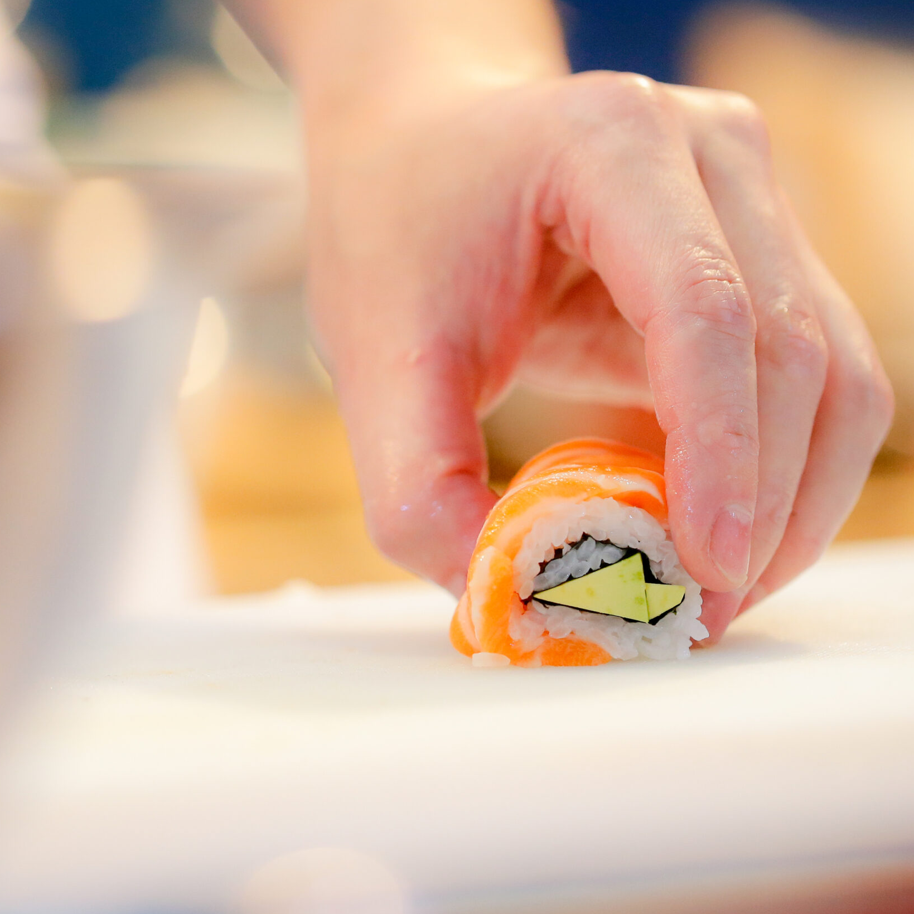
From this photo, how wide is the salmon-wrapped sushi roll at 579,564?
around 4.5 cm
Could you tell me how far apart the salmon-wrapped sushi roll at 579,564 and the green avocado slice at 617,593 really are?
around 0.8 cm
